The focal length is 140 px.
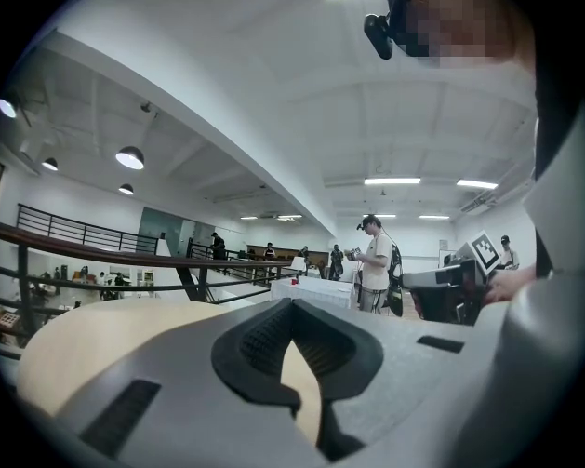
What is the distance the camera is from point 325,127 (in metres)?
2.445

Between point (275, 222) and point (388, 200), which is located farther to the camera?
point (275, 222)

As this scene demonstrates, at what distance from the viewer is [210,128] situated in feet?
3.321

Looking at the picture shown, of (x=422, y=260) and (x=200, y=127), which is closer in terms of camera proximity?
(x=200, y=127)

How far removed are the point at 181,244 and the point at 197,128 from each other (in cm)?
653.2

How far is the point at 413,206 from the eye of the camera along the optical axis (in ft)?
15.986

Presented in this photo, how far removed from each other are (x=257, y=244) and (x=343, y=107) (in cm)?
645.2

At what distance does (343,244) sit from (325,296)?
18.054 ft

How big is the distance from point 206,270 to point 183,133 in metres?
3.759

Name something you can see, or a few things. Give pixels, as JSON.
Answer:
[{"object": "tabletop", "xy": [106, 341]}]

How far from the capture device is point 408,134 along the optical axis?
2074mm

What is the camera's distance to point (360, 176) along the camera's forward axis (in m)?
3.998

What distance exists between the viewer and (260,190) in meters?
5.452

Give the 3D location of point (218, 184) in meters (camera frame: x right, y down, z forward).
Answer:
(-3.121, -2.069, 5.315)

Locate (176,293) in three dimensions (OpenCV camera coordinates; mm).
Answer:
(-3320, 1711, 3167)

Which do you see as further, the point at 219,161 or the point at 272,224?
the point at 272,224

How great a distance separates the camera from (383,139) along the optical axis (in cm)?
242.0

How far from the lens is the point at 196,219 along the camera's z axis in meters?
5.991
